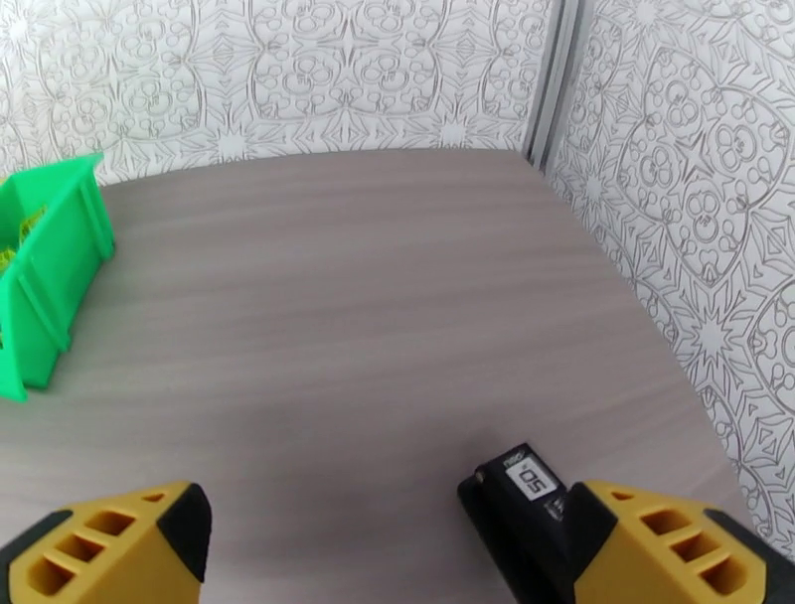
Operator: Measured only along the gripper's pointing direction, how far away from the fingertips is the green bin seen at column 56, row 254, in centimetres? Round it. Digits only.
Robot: 12
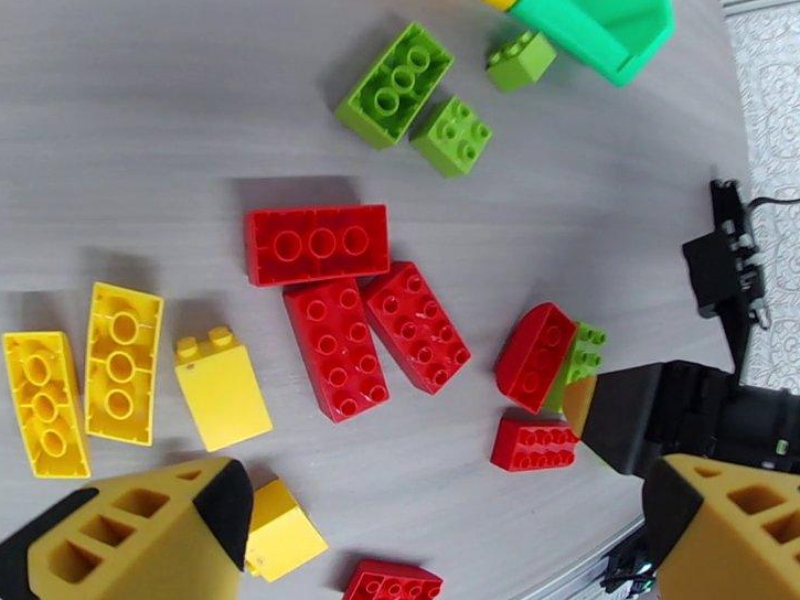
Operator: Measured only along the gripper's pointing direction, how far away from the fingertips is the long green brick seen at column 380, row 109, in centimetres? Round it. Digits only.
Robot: 17
